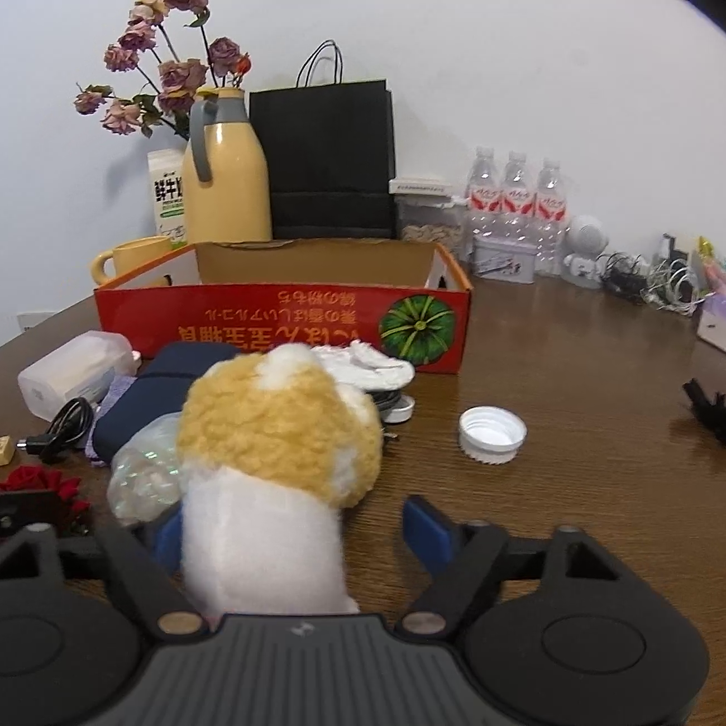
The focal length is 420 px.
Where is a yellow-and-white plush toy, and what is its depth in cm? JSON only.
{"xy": [276, 444], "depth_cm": 11.9}
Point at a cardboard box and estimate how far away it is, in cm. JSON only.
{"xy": [397, 296], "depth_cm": 29.2}
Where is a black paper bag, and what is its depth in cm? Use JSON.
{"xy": [326, 139], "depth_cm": 59.0}
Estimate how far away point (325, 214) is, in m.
0.654
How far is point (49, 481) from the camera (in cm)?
18.6
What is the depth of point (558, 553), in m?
0.074
